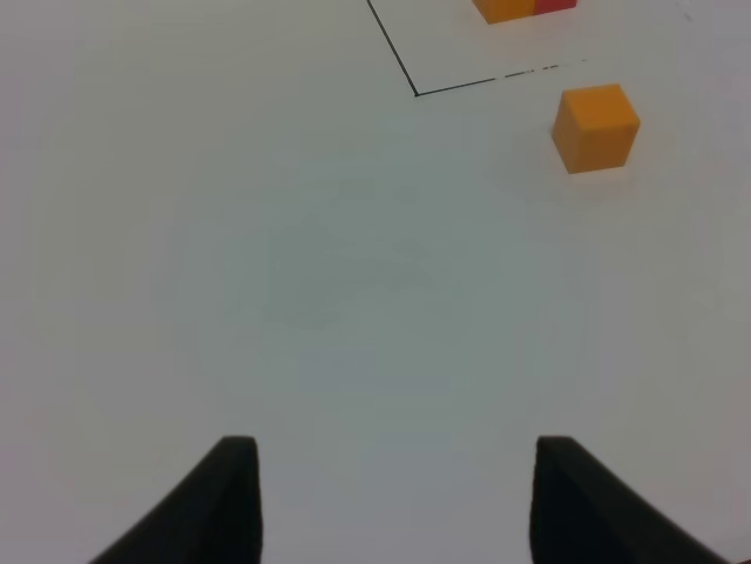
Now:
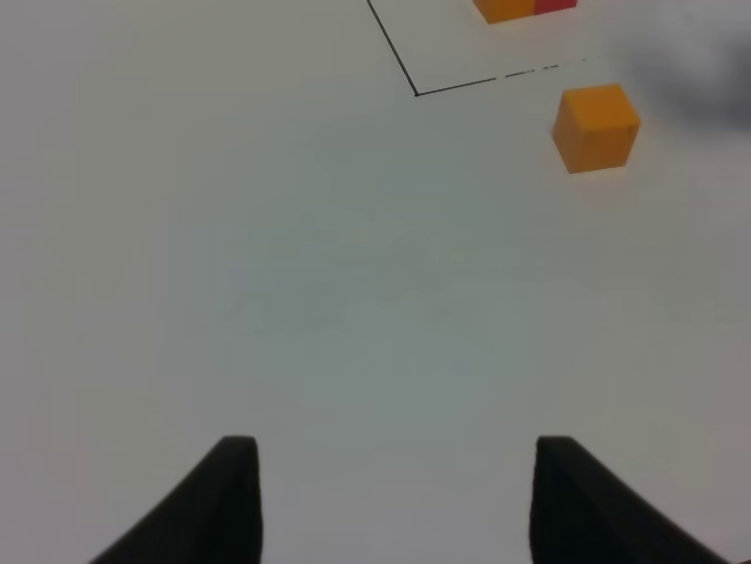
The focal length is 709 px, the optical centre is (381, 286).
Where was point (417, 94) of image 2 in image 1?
[417, 95]
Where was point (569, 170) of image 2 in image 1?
[569, 171]
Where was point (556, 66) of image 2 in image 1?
[556, 66]
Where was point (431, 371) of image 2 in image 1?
[430, 372]
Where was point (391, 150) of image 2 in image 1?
[390, 151]
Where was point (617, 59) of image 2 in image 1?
[617, 59]
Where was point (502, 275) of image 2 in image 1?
[501, 276]
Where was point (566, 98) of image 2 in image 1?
[565, 98]
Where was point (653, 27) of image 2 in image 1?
[652, 27]
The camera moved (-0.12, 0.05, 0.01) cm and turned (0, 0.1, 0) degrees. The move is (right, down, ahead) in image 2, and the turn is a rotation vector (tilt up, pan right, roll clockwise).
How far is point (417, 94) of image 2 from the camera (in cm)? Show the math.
In image 1: (417, 95)
Lens distortion: small
Without the rotation = (417, 95) rotated by (0, -0.1, 0) degrees = (416, 95)
Disparity in x = 416 - 417 = -1 px, too small to triangulate
Depth by eye ≈ 51.4 cm
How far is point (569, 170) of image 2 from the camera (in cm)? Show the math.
In image 1: (569, 171)
Lens distortion: small
Without the rotation = (569, 171) rotated by (0, -0.1, 0) degrees = (568, 171)
Disparity in x = 568 - 569 = -1 px, too small to triangulate
Depth by eye ≈ 45.9 cm
